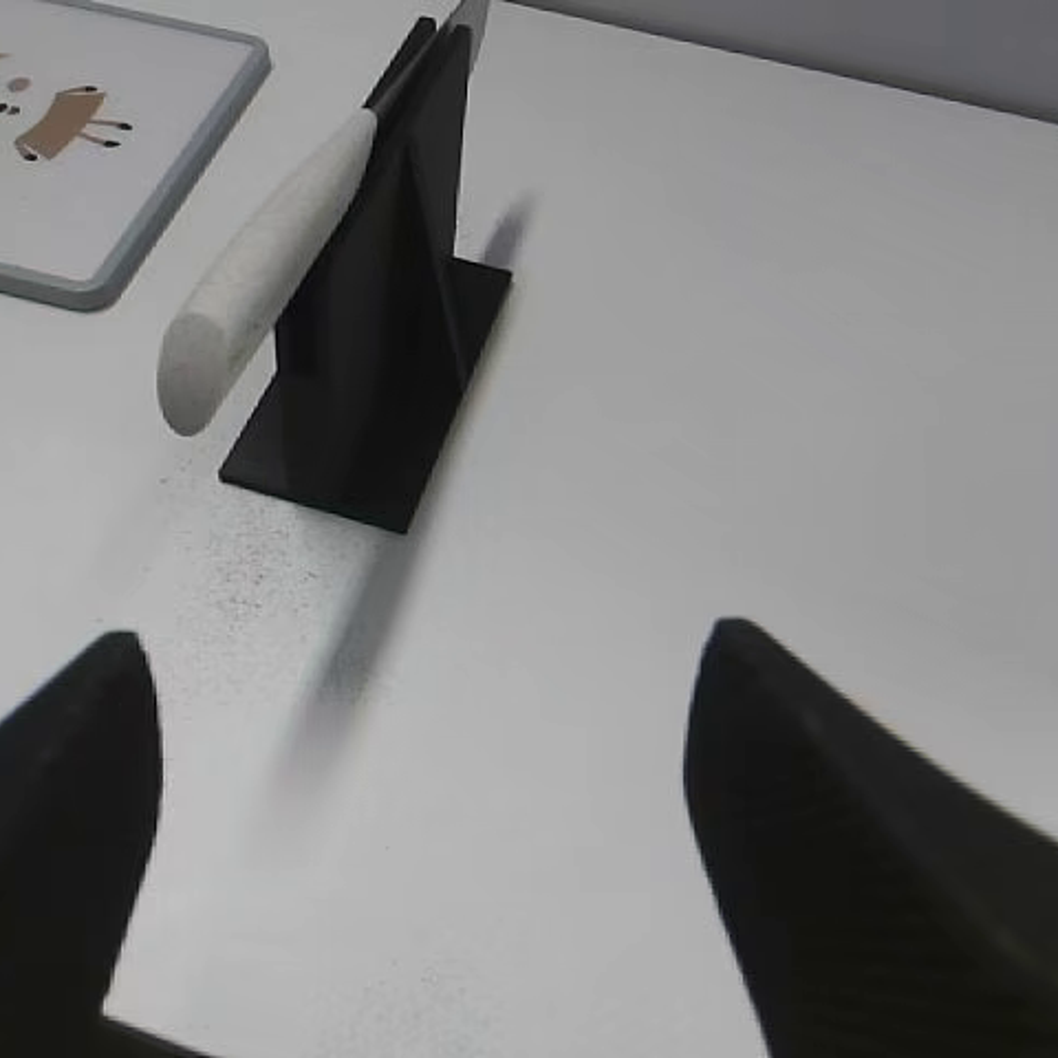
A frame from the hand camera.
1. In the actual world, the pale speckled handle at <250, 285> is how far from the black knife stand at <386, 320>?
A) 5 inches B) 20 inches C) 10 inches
A
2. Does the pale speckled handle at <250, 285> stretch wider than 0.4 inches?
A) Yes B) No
A
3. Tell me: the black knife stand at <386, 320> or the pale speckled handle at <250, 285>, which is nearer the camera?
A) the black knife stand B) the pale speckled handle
B
